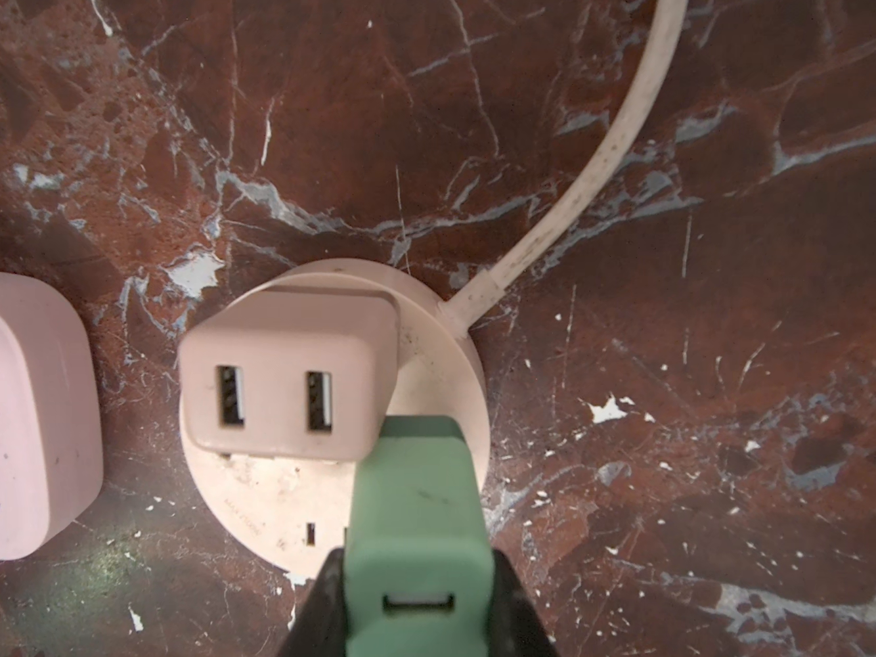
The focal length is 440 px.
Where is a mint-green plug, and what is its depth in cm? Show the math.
Pixel: (414, 518)
Edge pixels: (343, 561), (494, 561)
Size in the image = 494 - 343 = 151 px
Physical size ≈ 2.5 cm
Distance = focal length × physical size / size in the image = 440 × 2.5 / 151 = 7.3 cm
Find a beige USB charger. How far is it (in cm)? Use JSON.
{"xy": [282, 383], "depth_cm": 8.7}
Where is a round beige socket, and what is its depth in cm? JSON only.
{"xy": [276, 506], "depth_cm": 14.9}
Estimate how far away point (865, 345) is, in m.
0.15
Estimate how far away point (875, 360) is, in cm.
14.8
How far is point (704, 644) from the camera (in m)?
0.18
